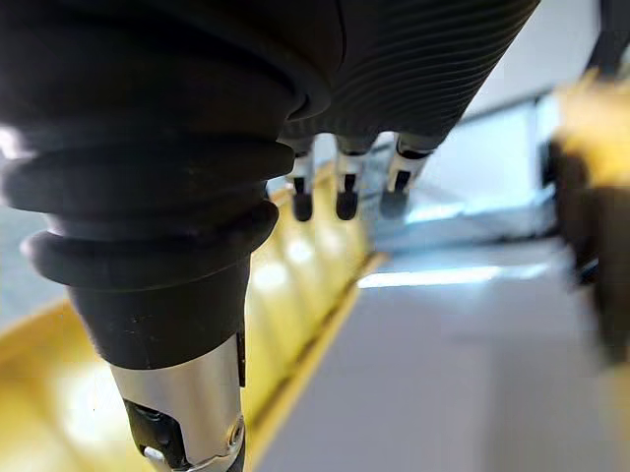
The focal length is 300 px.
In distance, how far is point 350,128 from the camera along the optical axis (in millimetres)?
98

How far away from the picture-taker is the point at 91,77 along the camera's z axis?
0.135 feet

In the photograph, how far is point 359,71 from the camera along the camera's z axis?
0.071 metres

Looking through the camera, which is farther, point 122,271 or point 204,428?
point 204,428

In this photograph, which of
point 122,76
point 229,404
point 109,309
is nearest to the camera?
point 122,76

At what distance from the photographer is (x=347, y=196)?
7.19 inches

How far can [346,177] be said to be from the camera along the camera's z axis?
0.163m

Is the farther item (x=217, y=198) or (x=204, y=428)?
(x=204, y=428)

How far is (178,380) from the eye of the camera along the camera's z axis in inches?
2.93

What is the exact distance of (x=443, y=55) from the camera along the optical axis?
0.218 feet

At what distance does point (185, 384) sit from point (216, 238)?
4.1cm

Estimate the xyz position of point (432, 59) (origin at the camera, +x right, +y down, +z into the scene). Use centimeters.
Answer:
(2.8, -4.3, 6.8)

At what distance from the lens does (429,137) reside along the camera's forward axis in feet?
0.343

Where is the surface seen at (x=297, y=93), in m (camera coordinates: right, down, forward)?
(-0.002, -0.033, 0.064)

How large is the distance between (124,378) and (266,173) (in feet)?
0.200

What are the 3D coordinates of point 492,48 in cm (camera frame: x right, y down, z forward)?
(4.0, -4.4, 6.5)

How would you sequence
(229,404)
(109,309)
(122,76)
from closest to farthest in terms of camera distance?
(122,76), (109,309), (229,404)

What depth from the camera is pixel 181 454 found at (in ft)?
0.270

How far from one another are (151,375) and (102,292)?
0.026 meters

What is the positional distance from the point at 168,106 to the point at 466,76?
0.229ft

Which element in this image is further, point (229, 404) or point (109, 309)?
point (229, 404)

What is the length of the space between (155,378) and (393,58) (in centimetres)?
9.5

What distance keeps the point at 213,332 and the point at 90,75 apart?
0.057 metres
